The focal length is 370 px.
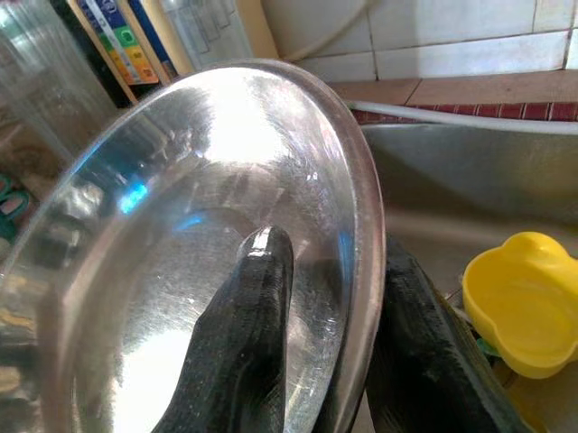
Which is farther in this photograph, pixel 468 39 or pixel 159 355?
pixel 468 39

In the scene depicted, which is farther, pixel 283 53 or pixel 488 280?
pixel 283 53

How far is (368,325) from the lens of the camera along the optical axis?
6.3 cm

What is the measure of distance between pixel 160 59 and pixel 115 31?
61mm

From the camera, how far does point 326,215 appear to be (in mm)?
113

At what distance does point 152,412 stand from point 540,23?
1.405ft

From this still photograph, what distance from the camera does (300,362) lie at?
0.337 feet

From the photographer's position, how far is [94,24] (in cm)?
38.7

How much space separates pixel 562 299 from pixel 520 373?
0.09 metres

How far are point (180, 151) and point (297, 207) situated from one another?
0.08 metres

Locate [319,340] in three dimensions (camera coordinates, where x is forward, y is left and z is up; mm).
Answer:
(103, -9, -36)

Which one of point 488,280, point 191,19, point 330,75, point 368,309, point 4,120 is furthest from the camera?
point 330,75

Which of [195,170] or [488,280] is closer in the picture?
[195,170]

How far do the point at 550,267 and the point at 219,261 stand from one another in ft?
1.09

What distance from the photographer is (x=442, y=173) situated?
38.9 centimetres

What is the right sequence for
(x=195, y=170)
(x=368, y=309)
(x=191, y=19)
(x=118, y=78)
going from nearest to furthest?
(x=368, y=309) < (x=195, y=170) < (x=191, y=19) < (x=118, y=78)

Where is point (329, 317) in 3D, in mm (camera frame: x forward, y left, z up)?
(103, -12, -30)

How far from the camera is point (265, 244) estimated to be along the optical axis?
8.7 centimetres

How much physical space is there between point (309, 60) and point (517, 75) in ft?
0.80

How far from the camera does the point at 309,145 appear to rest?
118 mm

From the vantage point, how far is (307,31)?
458 mm

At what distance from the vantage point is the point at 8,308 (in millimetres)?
160

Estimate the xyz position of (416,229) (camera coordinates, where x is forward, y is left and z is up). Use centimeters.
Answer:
(44.0, -15.6, -2.0)
